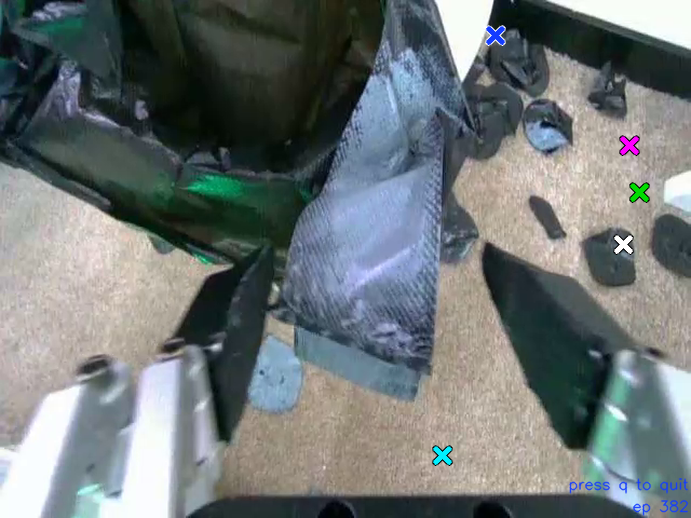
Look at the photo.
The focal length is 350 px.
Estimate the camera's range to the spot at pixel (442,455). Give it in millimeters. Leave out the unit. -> 373
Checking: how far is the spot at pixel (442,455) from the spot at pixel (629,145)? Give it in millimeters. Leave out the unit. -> 406
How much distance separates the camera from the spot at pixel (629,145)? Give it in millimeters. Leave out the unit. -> 469
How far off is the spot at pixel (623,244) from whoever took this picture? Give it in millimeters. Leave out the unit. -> 434
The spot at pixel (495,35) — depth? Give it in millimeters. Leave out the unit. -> 519
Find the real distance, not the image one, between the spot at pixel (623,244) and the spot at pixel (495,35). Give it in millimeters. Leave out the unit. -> 280
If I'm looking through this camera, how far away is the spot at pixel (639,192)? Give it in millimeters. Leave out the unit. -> 452
